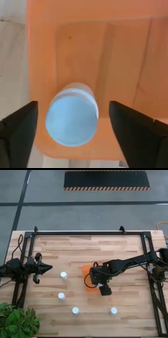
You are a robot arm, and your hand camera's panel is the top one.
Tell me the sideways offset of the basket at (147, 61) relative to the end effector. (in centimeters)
right 7.9 cm
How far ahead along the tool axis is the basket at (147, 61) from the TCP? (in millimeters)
63 mm
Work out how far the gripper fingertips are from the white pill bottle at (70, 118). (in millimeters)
11 mm
